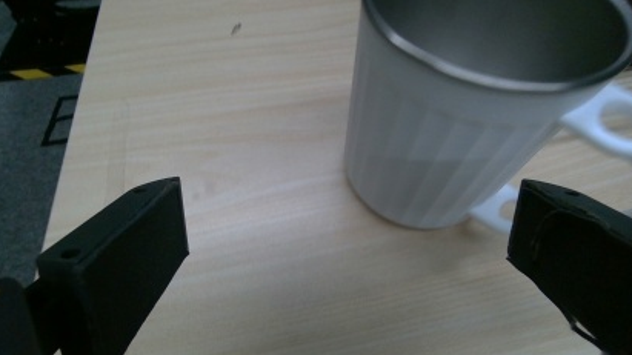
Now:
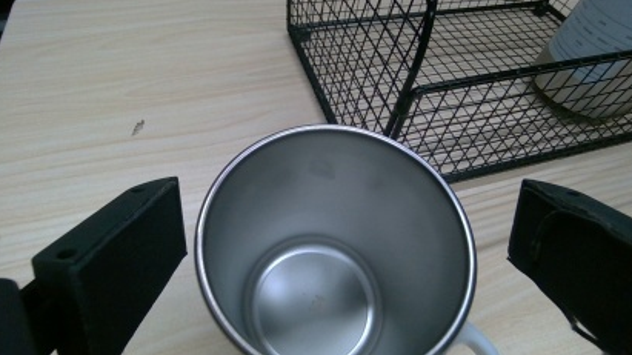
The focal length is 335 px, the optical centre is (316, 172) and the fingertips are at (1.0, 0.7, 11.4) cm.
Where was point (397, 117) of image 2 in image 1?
out of view
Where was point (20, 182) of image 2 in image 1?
[140, 66]
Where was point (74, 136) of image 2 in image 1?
[181, 34]
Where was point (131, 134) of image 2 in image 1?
[230, 34]
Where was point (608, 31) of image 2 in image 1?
out of view
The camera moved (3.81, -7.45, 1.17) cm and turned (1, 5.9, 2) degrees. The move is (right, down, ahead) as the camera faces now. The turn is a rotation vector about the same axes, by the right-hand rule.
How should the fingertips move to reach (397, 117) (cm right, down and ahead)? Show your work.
Same point in image 1: out of view, so can't triangulate
Depth by eye ≈ 15.8 cm
Right of the camera = (x − centre x) × depth / focal length = (397 − 316) × 15.8 / 335 = 3.8 cm
Down from the camera = (y − centre y) × depth / focal length = (117 − 172) × 15.8 / 335 = -2.6 cm
From the fingertips = (right, down, depth) − fingertips = (3.8, -2.6, 15.8) − (1.0, 0.7, 11.4) = (2.8, -3.3, 4.4) cm
Between the fingers? no
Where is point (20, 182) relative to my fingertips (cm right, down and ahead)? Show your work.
Same point in image 1: (140, 66)
Lens distortion: small
With the camera's turn undone = (140, 66) rotated by (-1, -5.9, -2) degrees = (91, 73)
Parallax in y = 73 − 182 = -109 px
Pixels from centre = 73 − 172 = -99 px
Depth = (focal length × move down − pixels from centre × move ahead) / parallax = (335 × (-7.45) − (-99) × 1.17) / (-109) = (-2495.75 − (-115.83)) / (-109) = -2379.92 / (-109) = 21.8 cm
Right of the camera ≈ -19.5 cm
Down from the camera ≈ 0.6 cm
From the fingertips = (right, down, depth) − fingertips = (-19.5, 0.6, 21.8) − (1.0, 0.7, 11.4) = (-20.5, -0.1, 10.4) cm
Between the fingers? no
